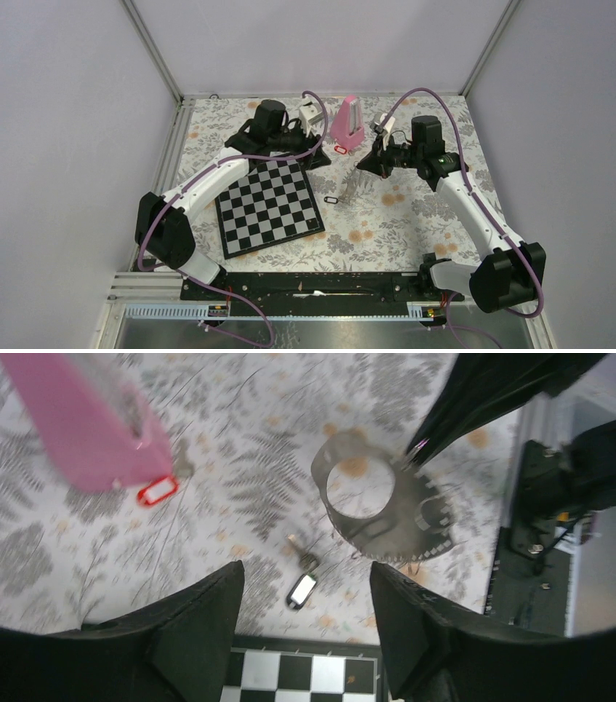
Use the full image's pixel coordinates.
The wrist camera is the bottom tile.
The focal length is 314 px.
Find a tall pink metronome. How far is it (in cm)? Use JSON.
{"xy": [80, 418], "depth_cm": 26.1}
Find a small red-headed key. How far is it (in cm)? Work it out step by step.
Pixel: (157, 490)
Endpoints: (137, 502), (177, 481)
Size in the image = sqrt((177 - 137)^2 + (502 - 481)^2) = 45 px
Real size: about 5.0 cm
Depth = focal length * real size / size in the image = 314 * 5.0 / 45 = 34.9 cm
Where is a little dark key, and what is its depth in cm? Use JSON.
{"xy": [301, 587], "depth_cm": 36.8}
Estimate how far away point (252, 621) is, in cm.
34.9
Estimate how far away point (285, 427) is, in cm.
42.5
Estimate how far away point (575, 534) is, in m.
0.474
